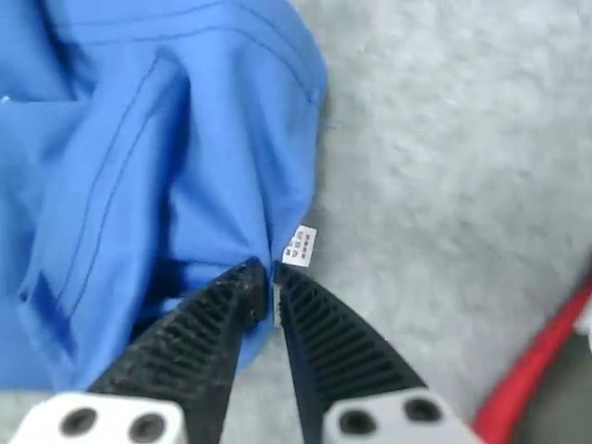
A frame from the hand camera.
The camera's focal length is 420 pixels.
Input: More than 38 cm between the camera and point (x=573, y=51)? Format: JSON
Output: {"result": false}
Input: What distance is point (x=267, y=207) from the camera at (cm)? Format: JSON
Output: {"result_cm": 14.7}
Input: Any idea how far point (x=84, y=404) is from point (x=573, y=51) (cm)? Format: JSON
Output: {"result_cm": 19.1}
